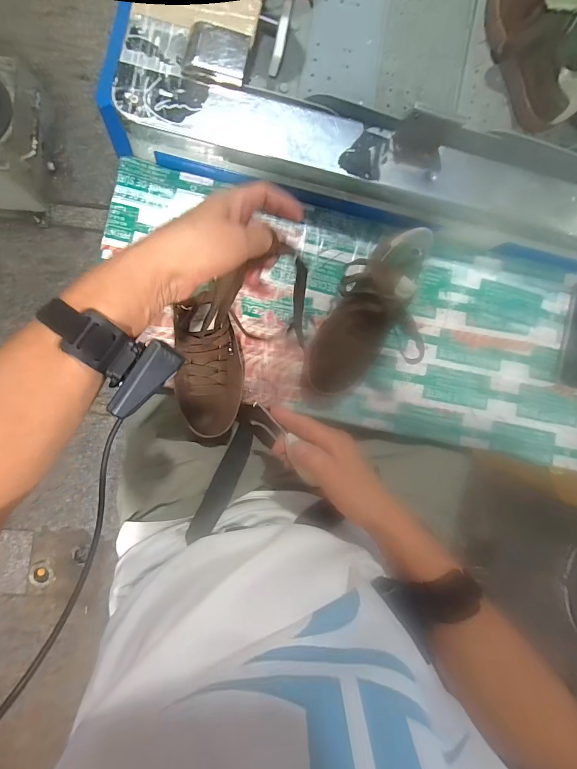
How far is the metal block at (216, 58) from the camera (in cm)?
45.6
